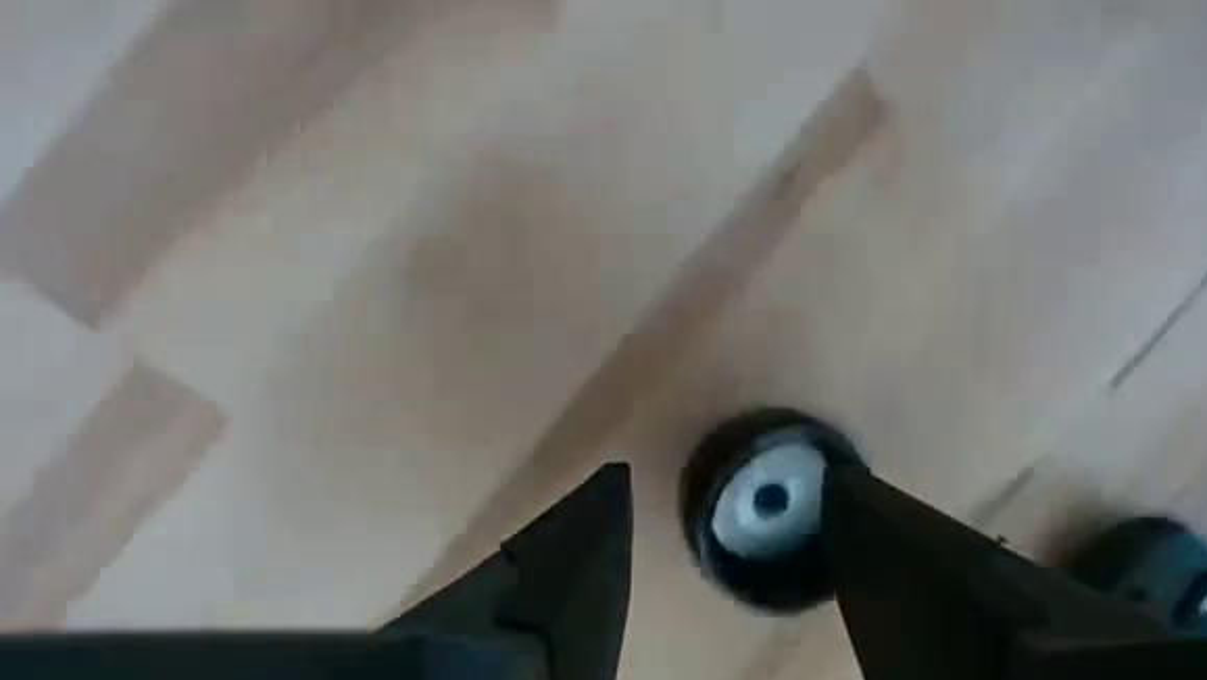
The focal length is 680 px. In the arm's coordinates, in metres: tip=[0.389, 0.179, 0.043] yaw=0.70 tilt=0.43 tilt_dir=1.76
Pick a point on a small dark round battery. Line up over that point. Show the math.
Small dark round battery: pixel (770, 507)
Spot straight below the gripper: (713, 487)
Gap right in the image ≈ 0.011 m
Gap up in the image ≈ -0.004 m
Image right, in the arm's axes = (cos(yaw), sin(yaw)) = (cos(0.70), sin(0.70)) = (0.765, 0.644)
Image up, in the arm's axes = (-sin(yaw), cos(yaw)) = (-0.644, 0.765)
Move = gap right × image right + gap up × image up = 0.011 × (0.765, 0.644) + (-0.004) × (-0.644, 0.765) = (0.011, 0.004) m
Target = tip + move = (0.389, 0.179) + (0.011, 0.004) = (0.400, 0.183) m
Distance to move = √(0.011² + 0.004²) = 0.012 m
Lined up already (within 0.02 m)? 0.012 < 0.02, so yes
